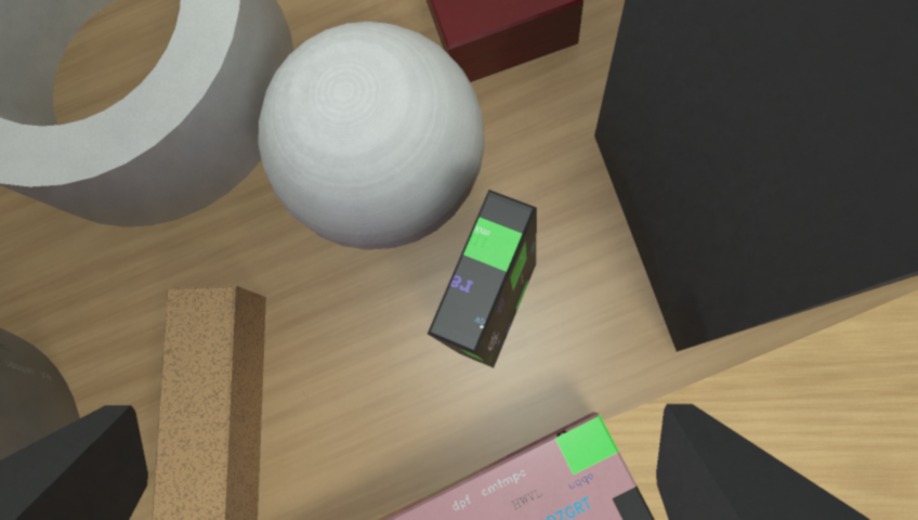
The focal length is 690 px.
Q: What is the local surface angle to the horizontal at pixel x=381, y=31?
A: ~43 degrees.
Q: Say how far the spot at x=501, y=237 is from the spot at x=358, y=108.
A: ~0.051 metres.
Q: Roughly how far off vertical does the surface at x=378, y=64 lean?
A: ~67 degrees.
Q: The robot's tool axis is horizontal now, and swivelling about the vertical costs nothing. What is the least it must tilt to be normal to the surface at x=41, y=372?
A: ~13 degrees.
